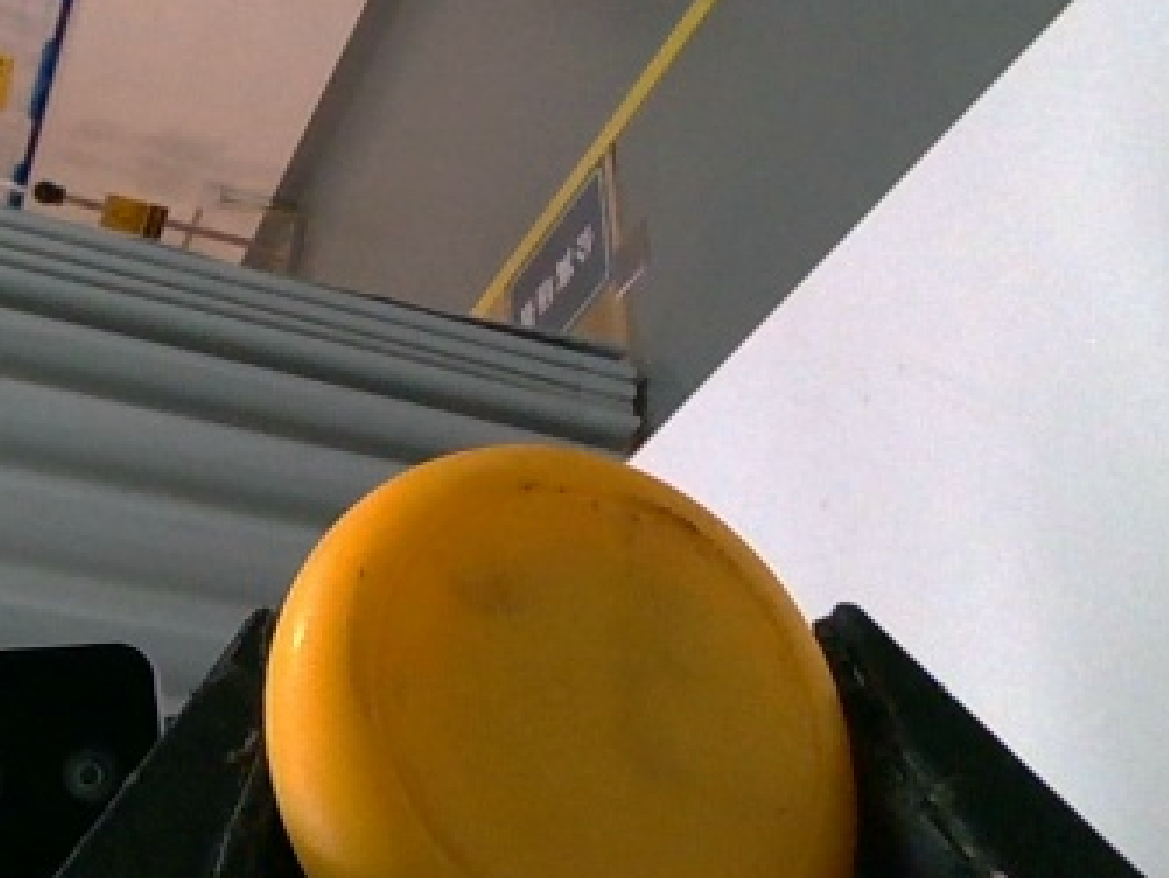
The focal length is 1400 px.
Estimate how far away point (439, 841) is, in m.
0.072
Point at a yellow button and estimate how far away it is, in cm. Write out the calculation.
Position in the image: (558, 743)
Edges: (299, 851), (827, 675)
Size in the image = √((827 - 299)² + (851 - 675)²) = 557 px
Actual size ≈ 3.3 cm
Depth = focal length × actual size / size in the image = 1400 × 3.3 / 557 = 8.3 cm
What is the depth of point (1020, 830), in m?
0.075
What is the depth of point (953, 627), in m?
0.467
